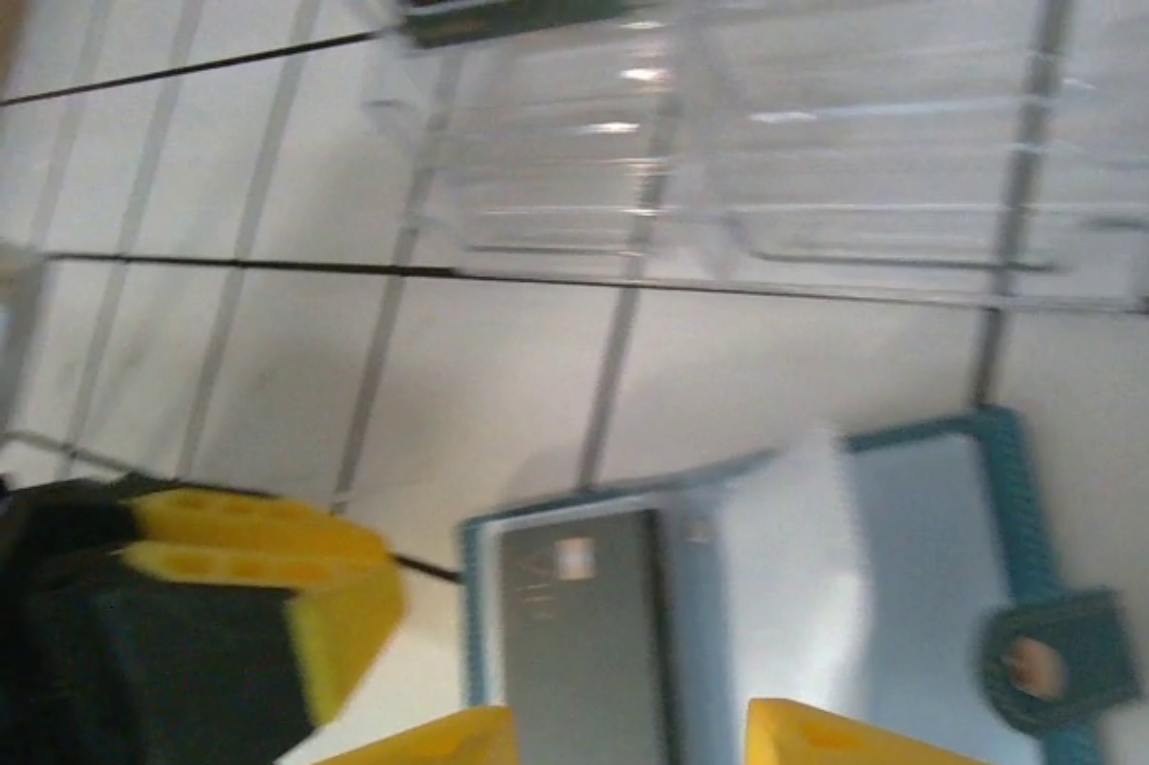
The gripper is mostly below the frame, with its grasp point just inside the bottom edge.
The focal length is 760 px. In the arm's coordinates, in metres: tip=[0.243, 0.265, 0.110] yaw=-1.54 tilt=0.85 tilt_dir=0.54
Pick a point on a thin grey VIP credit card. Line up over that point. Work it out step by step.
Thin grey VIP credit card: pixel (583, 582)
Going straight down, the gripper lands at: (831, 698)
Offset right in the image ≈ -0.062 m
Offset up in the image ≈ 0.030 m
Image right, in the arm's axes = (cos(yaw), sin(yaw)) = (cos(-1.54), sin(-1.54)) = (0.031, -1.000)
Image up, in the arm's axes = (-sin(yaw), cos(yaw)) = (1.000, 0.031)
Move = offset right × image right + offset up × image up = -0.062 × (0.031, -1.000) + 0.030 × (1.000, 0.031) = (0.028, 0.063) m
New position = tip + move = (0.243, 0.265) + (0.028, 0.063) = (0.271, 0.328) m
Length of the move = √(0.028² + 0.063²) = 0.069 m
Lined up before moving (within 0.02 m)? 0.069 ≥ 0.02, so no
